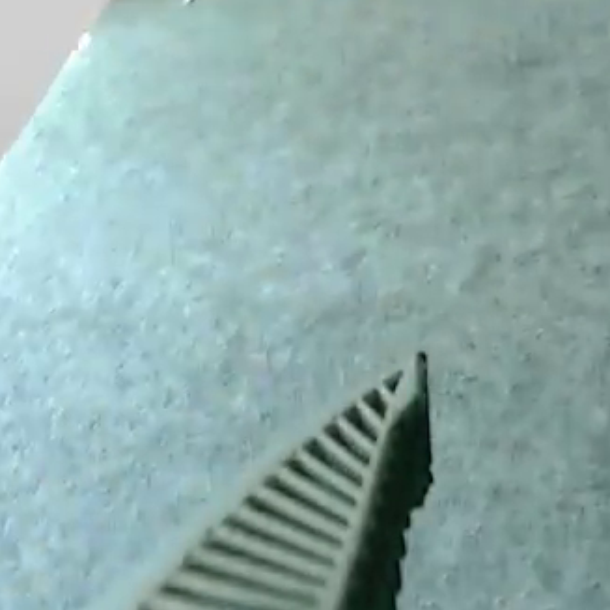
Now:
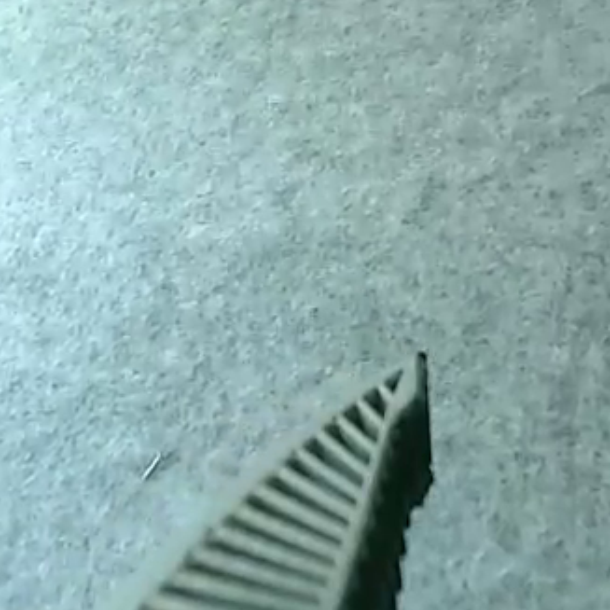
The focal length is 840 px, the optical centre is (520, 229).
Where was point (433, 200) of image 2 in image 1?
[489, 270]
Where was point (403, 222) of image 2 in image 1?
[460, 289]
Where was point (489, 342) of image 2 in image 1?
[538, 401]
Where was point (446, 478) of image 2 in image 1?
[495, 521]
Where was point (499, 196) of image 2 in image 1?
[548, 269]
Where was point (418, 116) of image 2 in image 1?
[476, 193]
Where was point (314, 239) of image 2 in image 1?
[377, 301]
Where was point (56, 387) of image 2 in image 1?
[133, 426]
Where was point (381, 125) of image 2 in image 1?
[442, 200]
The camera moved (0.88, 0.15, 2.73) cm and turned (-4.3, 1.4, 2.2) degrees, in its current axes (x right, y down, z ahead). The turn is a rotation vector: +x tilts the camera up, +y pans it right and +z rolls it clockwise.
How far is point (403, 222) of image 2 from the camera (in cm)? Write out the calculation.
In image 1: (460, 289)
Lens distortion: small
With the camera's turn undone = (460, 289) rotated by (4.3, -1.4, -2.2) degrees = (441, 229)
Parallax in x = 441 - 403 = 38 px
Pixels from centre = 441 - 520 = -79 px
Depth = (focal length * move right - pixels from centre * move ahead) / parallax = (840 * 0.88 - (-79) * 2.73) / 38 = (739.2 - (-215.67)) / 38 = 954.87 / 38 = 25.1 cm
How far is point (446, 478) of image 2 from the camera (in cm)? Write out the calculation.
In image 1: (495, 521)
Lens distortion: small
With the camera's turn undone = (495, 521) rotated by (4.3, -1.4, -2.2) degrees = (485, 453)
Parallax in x = 485 - 446 = 39 px
Pixels from centre = 485 - 520 = -35 px
Depth = (focal length * move right - pixels from centre * move ahead) / parallax = (840 * 0.88 - (-35) * 2.73) / 39 = (739.2 - (-95.55)) / 39 = 834.75 / 39 = 21.4 cm
